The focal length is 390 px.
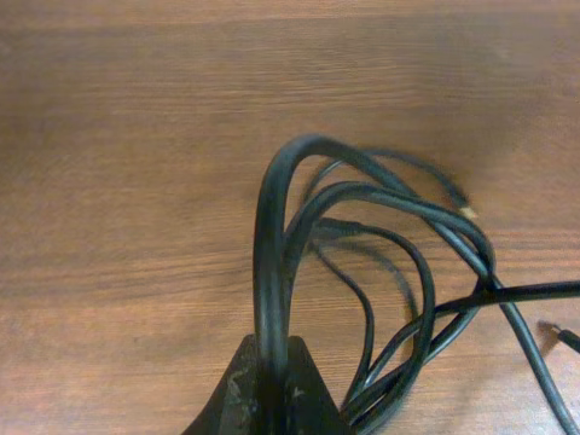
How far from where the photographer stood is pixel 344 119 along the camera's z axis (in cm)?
37.7

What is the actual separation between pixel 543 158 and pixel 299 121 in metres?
0.234

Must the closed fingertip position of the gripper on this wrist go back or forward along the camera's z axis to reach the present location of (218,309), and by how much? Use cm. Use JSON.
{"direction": "forward", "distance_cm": 23.0}

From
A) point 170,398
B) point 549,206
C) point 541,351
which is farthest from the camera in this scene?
point 549,206

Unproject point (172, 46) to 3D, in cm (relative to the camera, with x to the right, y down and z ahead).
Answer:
(-11.9, -17.2, 39.1)

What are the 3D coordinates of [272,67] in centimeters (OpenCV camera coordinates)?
(-1.8, -15.0, 39.0)

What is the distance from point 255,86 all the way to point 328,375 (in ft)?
0.891

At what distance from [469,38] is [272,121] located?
0.226m

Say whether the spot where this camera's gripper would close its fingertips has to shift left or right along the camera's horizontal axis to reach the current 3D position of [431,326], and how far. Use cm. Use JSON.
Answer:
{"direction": "right", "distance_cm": 12.0}

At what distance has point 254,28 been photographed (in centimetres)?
40.1

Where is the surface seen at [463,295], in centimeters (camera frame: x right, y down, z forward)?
(14.8, 6.7, 33.7)

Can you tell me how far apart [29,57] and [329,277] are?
0.363 m

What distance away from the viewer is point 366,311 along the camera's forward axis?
329mm

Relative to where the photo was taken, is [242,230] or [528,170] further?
[528,170]

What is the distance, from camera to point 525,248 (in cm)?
35.1

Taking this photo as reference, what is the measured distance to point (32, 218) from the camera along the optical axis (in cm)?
33.9

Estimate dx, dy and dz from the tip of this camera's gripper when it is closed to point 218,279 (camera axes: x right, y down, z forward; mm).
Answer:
(-58, 19, 237)

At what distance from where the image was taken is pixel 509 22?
1.364 ft

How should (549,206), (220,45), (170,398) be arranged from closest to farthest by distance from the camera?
1. (170,398)
2. (549,206)
3. (220,45)

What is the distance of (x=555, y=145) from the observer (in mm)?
379

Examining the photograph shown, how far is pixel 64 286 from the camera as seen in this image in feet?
1.064

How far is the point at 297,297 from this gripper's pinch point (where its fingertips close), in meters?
0.238

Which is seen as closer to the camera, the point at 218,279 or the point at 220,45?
the point at 218,279

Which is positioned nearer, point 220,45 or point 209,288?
point 209,288

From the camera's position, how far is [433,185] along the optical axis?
0.363 metres

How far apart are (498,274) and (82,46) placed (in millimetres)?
450

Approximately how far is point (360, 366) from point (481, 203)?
7.18 inches
